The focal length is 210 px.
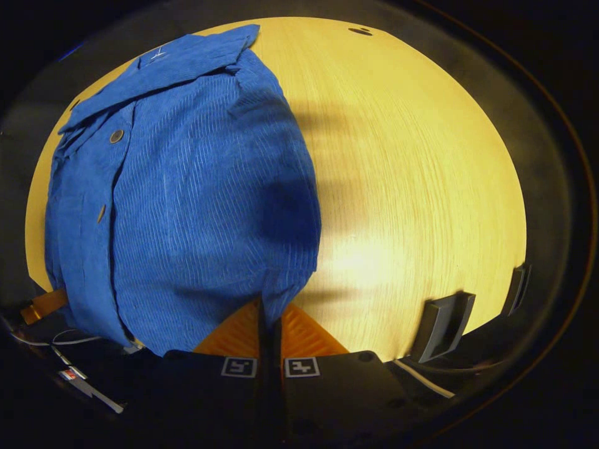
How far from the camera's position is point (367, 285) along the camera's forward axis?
140 mm

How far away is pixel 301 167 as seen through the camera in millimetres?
134

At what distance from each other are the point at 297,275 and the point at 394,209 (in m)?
0.094

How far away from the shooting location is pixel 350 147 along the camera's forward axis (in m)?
0.150

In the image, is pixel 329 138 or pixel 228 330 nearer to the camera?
pixel 228 330

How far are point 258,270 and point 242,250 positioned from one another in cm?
1.9

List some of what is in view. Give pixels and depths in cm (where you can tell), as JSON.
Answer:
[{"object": "table", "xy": [413, 187], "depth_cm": 14.8}, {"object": "dark bracket", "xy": [441, 324]}]

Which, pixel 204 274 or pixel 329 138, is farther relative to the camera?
pixel 329 138

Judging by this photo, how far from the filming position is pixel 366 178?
0.484ft

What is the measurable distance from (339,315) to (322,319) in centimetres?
1.3

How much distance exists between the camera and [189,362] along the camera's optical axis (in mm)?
53

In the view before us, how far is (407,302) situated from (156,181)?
241 millimetres

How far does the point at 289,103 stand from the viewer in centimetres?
15.4

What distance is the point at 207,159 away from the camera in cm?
13.6

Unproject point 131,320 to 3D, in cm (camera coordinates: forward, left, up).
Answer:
(11.0, 14.5, -9.9)

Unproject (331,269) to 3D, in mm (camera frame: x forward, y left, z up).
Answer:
(140, -24, -37)

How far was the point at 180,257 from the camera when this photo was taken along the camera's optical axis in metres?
0.126
